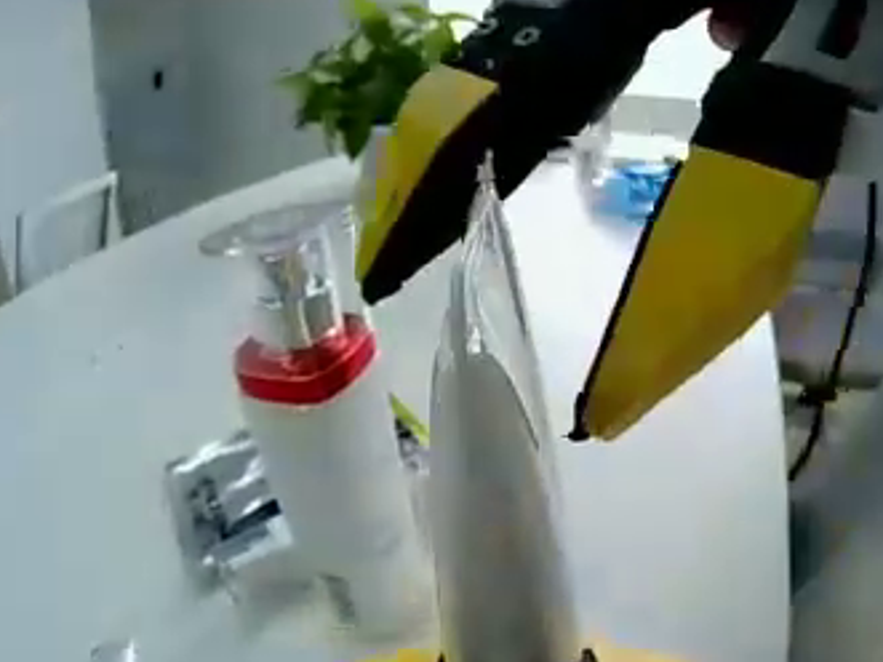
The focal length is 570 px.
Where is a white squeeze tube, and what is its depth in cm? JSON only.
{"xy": [502, 572], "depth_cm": 7.5}
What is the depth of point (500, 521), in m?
0.072
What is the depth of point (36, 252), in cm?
80.4
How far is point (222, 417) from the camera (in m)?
0.362
